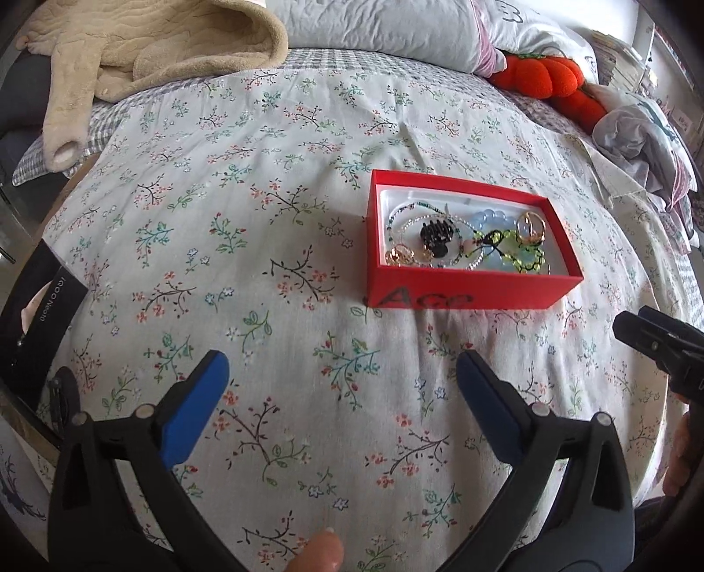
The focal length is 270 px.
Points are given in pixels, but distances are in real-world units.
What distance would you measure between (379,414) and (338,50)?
2.449 ft

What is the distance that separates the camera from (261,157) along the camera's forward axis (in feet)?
0.922

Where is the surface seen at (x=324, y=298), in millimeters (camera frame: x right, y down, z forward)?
(-11, 16, 199)

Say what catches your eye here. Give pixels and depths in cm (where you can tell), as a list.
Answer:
- orange plush (541,74)
- pale blue bead bracelet (492,219)
- green bead bracelet (530,258)
- red open box (462,295): 17.9 cm
- black box (39,320)
- beige fleece garment (145,48)

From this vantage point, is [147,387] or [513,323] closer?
[147,387]

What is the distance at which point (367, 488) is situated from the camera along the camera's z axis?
0.426 feet

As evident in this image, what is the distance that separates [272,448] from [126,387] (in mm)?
121

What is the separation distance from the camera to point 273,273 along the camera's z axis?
7.95 inches

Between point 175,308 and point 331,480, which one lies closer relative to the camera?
point 331,480

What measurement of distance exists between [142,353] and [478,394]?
0.708 feet

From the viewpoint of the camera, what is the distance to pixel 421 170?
0.275 m

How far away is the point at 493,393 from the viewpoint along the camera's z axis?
74mm

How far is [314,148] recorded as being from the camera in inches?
12.06

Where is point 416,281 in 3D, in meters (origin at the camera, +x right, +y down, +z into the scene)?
(0.048, 0.003, 0.165)

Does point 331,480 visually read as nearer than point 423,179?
Yes

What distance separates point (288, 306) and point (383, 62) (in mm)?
589

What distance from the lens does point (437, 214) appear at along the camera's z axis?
20.4 cm

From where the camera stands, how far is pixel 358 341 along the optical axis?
0.611ft
